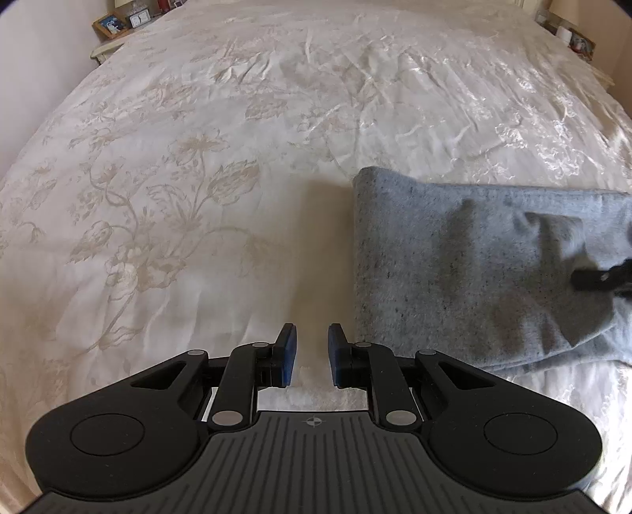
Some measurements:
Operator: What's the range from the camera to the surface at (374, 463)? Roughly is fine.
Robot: Approximately 2 inches.
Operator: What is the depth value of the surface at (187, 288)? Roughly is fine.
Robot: It's roughly 8 inches from the lens.
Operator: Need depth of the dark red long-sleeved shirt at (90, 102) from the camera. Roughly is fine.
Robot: The camera can't see the dark red long-sleeved shirt from here.
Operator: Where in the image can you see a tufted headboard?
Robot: I can't find the tufted headboard in this picture.
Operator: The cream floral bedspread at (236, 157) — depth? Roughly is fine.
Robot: 11 inches.
